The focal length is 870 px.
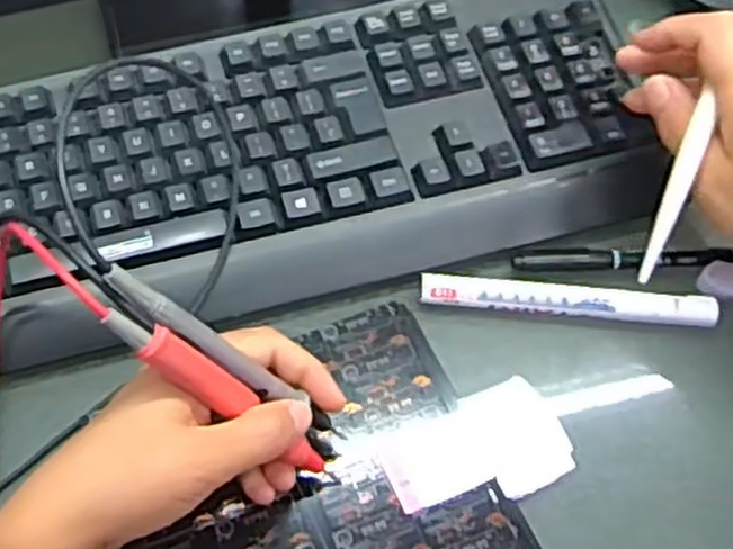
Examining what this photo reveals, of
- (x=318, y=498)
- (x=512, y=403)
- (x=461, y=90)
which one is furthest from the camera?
(x=461, y=90)

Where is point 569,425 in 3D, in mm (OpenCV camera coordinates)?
(95, 73, 433)

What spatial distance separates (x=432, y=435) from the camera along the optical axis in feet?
1.370

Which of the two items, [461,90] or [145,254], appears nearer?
[145,254]

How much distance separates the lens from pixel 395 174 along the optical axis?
46.6 centimetres

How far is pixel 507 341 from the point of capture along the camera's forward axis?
0.458 m

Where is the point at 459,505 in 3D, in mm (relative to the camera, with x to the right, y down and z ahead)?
(41, 104, 399)

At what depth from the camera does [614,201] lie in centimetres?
49.6

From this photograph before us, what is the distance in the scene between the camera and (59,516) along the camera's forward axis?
30.7 centimetres

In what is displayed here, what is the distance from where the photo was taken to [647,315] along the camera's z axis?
460mm

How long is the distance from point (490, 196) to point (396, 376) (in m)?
0.116

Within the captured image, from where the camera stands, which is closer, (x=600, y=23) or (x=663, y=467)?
(x=663, y=467)

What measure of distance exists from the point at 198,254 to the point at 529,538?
0.672 feet

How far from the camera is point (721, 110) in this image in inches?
16.78

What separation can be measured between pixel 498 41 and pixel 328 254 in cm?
16.0

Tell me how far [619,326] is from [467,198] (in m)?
0.101

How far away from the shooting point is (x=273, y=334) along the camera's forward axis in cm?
36.9

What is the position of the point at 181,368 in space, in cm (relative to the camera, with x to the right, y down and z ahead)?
(-7.1, 3.6, 32.8)

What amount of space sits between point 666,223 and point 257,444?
21.5 centimetres

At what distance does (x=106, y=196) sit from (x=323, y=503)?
18.9 centimetres

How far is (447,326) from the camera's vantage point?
1.493 feet

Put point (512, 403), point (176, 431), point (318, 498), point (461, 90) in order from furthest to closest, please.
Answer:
point (461, 90) > point (512, 403) > point (318, 498) > point (176, 431)

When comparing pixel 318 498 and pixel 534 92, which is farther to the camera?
pixel 534 92
